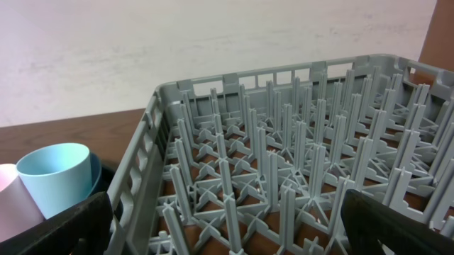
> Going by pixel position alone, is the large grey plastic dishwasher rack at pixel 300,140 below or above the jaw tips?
Above.
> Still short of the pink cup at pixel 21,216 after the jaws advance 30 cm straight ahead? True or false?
False.
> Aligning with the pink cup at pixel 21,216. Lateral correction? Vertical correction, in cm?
24.0 cm to the left; 13.7 cm down.
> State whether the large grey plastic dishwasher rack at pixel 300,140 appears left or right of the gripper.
Right.
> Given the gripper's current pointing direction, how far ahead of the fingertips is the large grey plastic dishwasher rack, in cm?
21.4 cm.
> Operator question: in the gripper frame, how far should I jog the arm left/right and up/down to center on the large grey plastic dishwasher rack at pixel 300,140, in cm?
10.4 cm to the right; 8.0 cm down.
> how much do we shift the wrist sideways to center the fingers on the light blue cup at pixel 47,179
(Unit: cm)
20.1 cm to the left.
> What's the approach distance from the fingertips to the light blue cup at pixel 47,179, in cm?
13.6 cm.
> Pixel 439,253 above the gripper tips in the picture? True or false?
False.
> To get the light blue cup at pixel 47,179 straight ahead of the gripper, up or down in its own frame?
Down.
